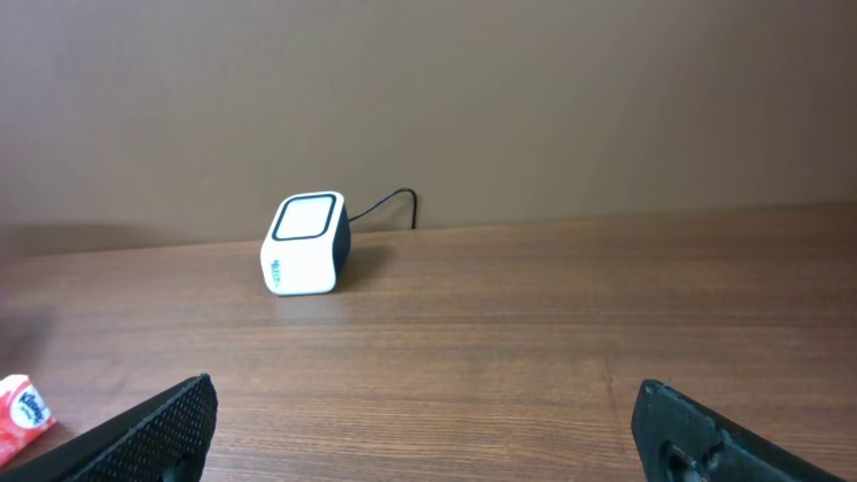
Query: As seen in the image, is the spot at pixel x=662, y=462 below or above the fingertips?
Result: Below.
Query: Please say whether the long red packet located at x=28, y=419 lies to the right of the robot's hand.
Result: No.
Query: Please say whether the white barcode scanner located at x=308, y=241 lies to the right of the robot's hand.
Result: No.
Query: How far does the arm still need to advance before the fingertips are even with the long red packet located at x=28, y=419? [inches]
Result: 7.3 in.
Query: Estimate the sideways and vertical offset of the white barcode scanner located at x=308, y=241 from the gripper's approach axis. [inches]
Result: Left: 5.4 in, down: 5.5 in.
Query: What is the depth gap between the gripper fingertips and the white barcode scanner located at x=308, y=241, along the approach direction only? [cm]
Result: 38.4 cm.
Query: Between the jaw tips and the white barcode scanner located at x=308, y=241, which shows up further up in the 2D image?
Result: The white barcode scanner located at x=308, y=241.
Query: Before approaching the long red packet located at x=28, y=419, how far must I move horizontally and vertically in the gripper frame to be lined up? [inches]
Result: Left: 12.7 in, down: 8.2 in.
